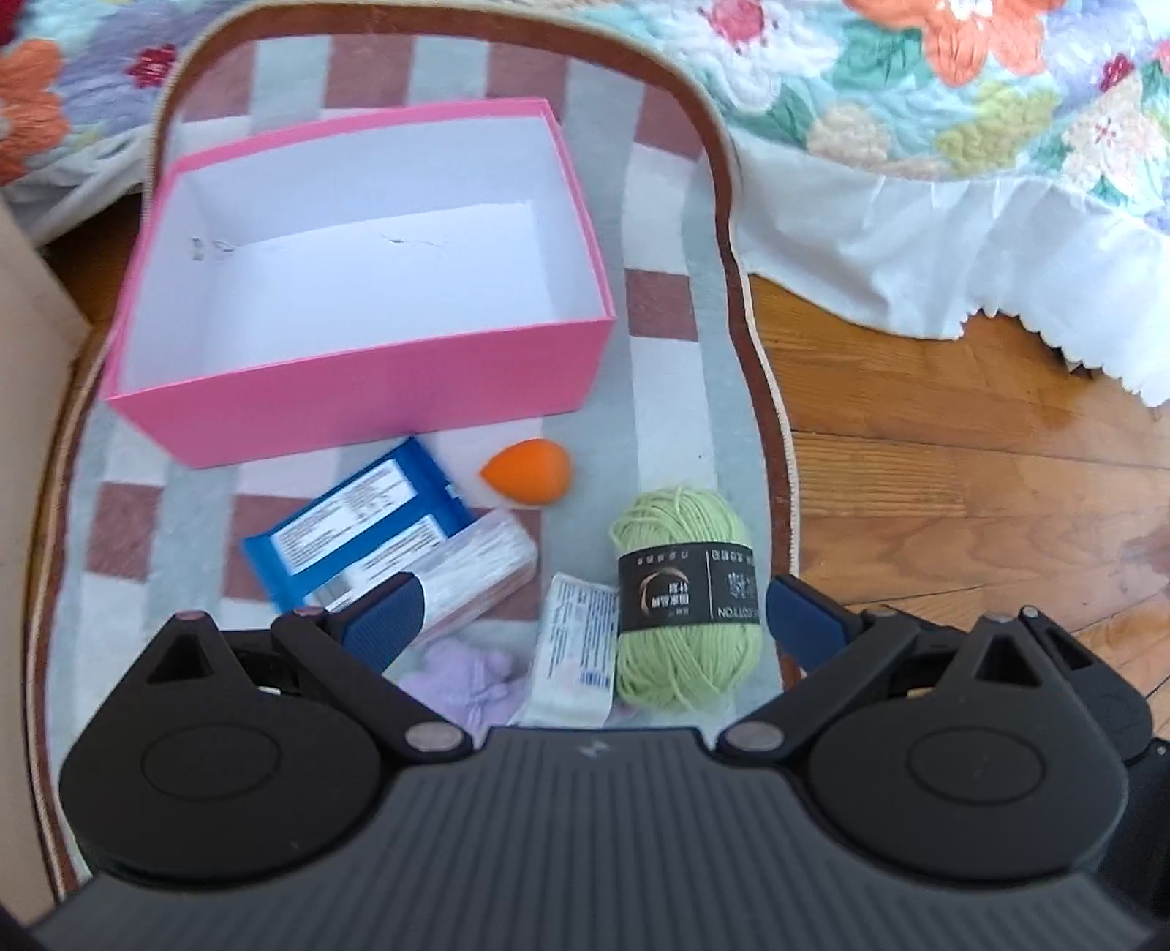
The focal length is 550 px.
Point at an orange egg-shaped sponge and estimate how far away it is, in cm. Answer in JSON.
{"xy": [527, 472], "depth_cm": 31.2}
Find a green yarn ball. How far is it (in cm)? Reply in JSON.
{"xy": [684, 593], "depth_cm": 26.2}
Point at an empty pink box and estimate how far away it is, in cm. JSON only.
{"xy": [352, 396], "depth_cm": 27.0}
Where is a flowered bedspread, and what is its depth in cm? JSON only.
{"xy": [950, 96], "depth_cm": 26.1}
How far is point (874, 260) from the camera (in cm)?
40.4
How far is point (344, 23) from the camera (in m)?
0.299
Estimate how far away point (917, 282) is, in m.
0.429
